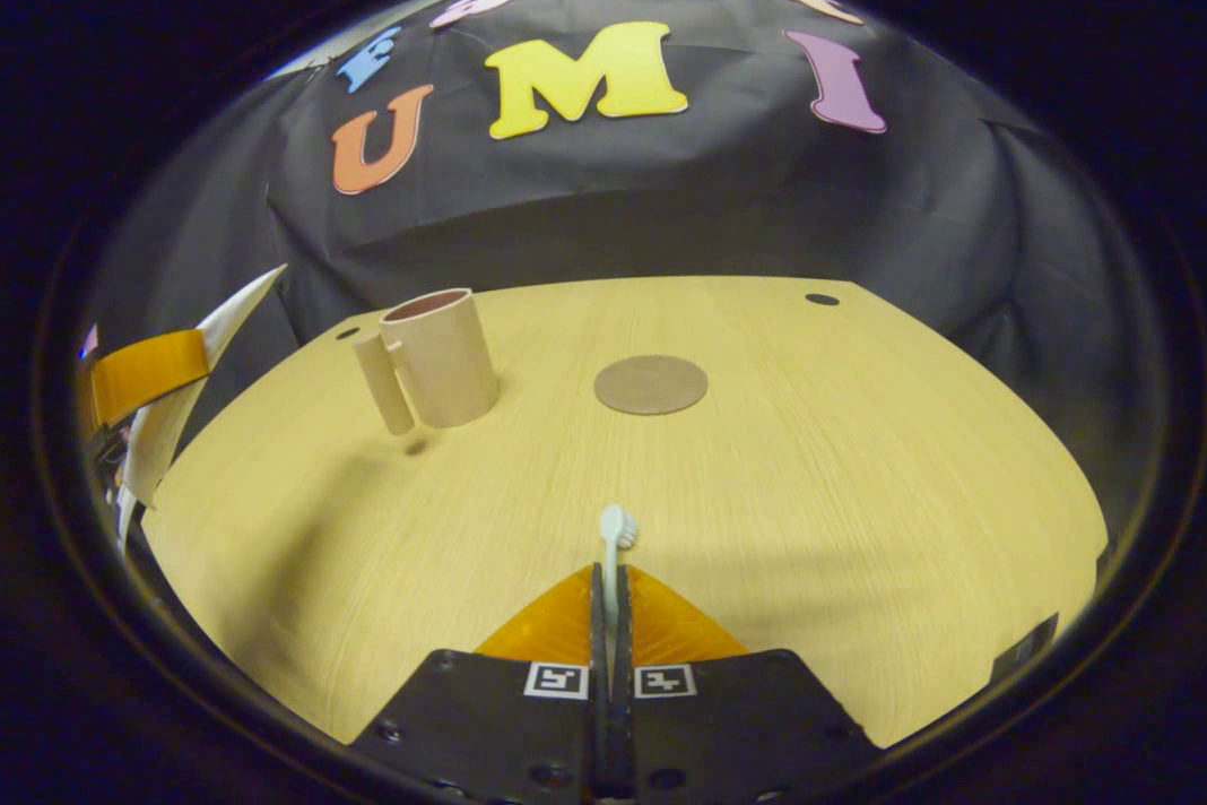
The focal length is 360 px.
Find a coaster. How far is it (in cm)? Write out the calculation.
Position in the image: (650, 384)
Endpoints: (595, 384), (709, 384)
Size in pixels = 709 - 595 = 114 px
True size: about 9.5 cm
Depth = focal length * true size / size in pixels = 360 * 9.5 / 114 = 30.0 cm
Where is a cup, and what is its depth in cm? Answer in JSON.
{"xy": [439, 358], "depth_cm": 23.6}
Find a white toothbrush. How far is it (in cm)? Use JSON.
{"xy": [614, 534], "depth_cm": 16.3}
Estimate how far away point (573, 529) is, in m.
0.18
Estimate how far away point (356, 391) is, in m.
0.35
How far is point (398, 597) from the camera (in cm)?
14.0
